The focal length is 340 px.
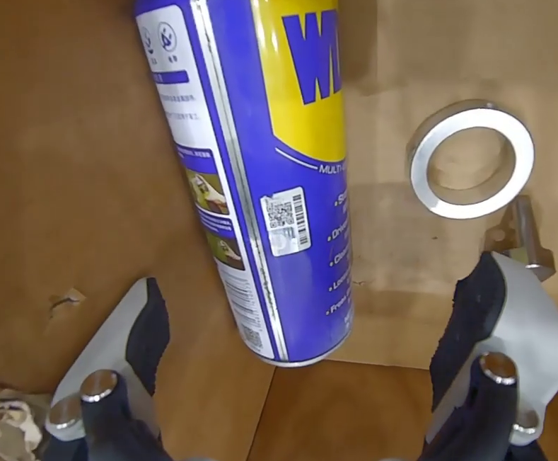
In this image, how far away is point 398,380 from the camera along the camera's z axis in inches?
9.36

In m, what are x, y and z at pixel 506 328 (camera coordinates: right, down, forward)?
(0.055, 0.024, 0.075)

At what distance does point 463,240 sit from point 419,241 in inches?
0.91

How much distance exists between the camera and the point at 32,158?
0.288 feet

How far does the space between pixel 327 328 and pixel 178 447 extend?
0.084 metres

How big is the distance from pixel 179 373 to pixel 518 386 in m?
0.129

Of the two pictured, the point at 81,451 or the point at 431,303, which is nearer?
the point at 81,451

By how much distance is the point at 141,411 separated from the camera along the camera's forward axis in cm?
7.8

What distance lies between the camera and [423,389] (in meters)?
0.229

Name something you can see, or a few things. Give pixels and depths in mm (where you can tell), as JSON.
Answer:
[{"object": "blue spray can", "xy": [245, 149], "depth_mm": 109}, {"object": "silver metal ring", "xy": [471, 159]}]

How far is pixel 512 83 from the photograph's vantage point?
0.129 meters

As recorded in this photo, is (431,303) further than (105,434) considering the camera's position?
Yes

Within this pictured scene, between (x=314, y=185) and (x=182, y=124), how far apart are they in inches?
1.83

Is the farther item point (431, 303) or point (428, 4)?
point (431, 303)

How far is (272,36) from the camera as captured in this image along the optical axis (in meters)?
0.094

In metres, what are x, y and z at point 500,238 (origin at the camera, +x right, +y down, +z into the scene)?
(0.113, 0.003, 0.163)

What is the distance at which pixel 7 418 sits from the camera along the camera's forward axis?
79mm

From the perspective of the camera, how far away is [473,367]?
0.229 feet
